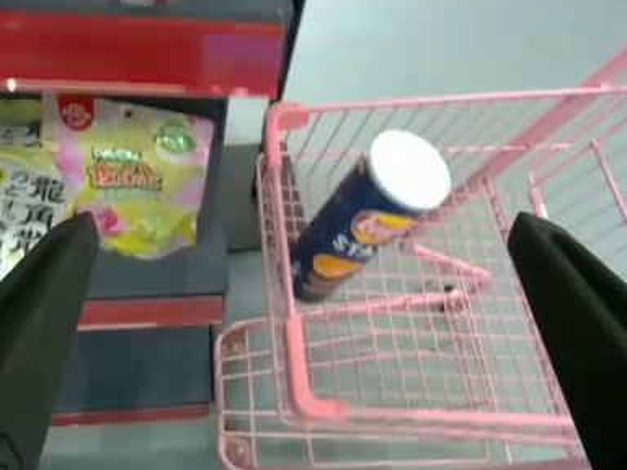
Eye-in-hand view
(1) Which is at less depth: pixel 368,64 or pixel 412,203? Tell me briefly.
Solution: Between pixel 412,203 and pixel 368,64, the nearer to the camera turns out to be pixel 412,203.
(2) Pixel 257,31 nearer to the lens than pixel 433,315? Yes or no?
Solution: yes
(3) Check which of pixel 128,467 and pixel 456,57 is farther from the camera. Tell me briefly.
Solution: Between pixel 128,467 and pixel 456,57, the more distant from the lens is pixel 456,57.
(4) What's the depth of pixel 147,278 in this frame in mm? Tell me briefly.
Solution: The camera is separated from pixel 147,278 by 640 millimeters.
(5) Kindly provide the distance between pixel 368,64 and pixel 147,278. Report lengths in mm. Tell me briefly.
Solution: Straight-line distance, pixel 368,64 to pixel 147,278: 1268 millimeters.
